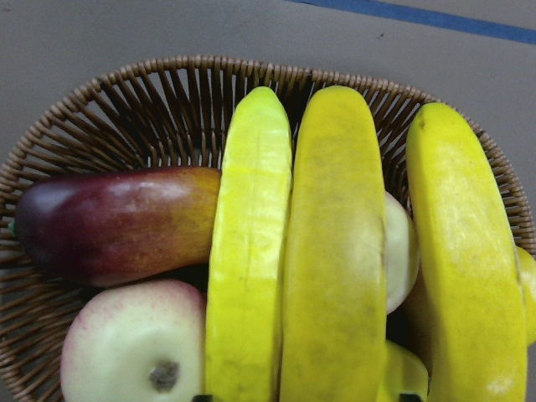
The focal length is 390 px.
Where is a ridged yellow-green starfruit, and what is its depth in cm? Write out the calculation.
Location: (248, 251)
Opposite edges: (212, 242), (281, 247)
Apparent size = sqrt((281 - 212)**2 + (247 - 242)**2) = 69 px
Actual size ~ 2.9 cm
Depth = focal length * actual size / apparent size = 390 * 2.9 / 69 = 16.4 cm
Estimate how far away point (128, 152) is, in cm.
22.8
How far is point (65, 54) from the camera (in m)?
0.233
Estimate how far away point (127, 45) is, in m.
0.237
